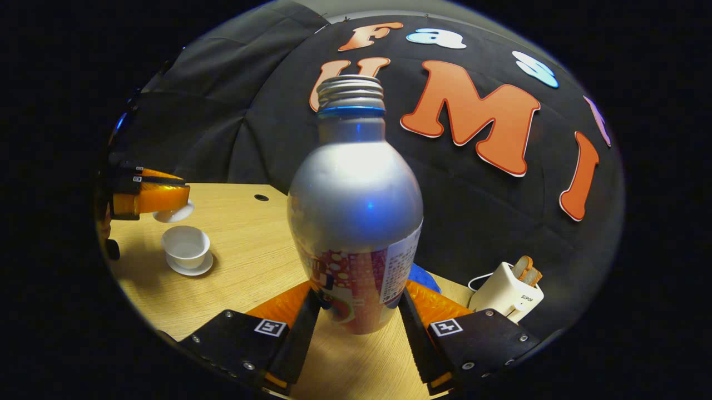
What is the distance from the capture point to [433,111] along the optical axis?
43.6cm

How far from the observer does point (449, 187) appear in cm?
45.0

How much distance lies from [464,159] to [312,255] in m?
0.489

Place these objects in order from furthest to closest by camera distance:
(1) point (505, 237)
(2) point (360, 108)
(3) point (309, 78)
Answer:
(3) point (309, 78) > (1) point (505, 237) > (2) point (360, 108)

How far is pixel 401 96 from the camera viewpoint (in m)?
0.473

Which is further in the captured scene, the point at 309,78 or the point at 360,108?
the point at 309,78

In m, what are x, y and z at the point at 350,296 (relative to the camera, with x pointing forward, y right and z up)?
(0.087, -0.004, -0.057)

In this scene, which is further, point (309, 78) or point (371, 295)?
point (309, 78)

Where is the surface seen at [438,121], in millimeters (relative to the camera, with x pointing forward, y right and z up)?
(435, 231, 272)

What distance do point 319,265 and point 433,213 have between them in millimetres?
469

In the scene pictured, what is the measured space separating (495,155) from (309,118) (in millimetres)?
692

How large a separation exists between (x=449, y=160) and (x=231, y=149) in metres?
1.043

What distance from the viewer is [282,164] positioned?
76.1 centimetres

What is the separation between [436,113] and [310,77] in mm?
605

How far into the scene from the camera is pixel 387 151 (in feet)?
0.249

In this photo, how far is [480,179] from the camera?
404mm

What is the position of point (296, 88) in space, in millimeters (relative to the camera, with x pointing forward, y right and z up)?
(645, -290, 620)

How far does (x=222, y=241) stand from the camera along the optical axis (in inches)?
12.94

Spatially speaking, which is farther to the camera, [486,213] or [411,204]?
[486,213]

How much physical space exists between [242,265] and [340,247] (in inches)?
13.68

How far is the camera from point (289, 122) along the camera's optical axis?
69.6 cm

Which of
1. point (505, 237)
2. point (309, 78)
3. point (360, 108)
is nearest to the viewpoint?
point (360, 108)

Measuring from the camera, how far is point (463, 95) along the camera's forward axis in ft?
1.232
